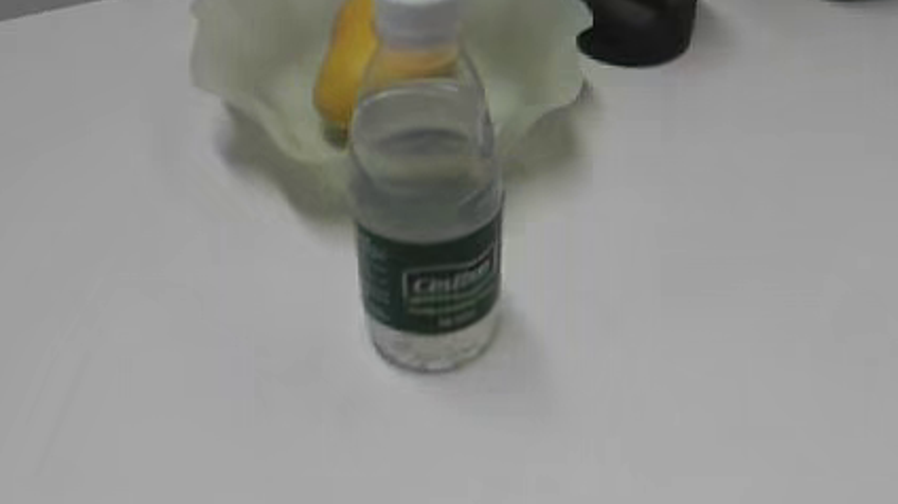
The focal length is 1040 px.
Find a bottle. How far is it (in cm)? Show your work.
Location: (420, 140)
Edge pixels: (352, 170), (493, 154)
Span in pixels = √((493 − 352)² + (170 − 154)²) = 142 px
Real span ≈ 5.3 cm
Distance from the camera = focal length × real span / span in pixels = 1040 × 5.3 / 142 = 38.8 cm
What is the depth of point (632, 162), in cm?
56.7
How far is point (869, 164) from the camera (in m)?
0.576
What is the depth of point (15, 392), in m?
0.444
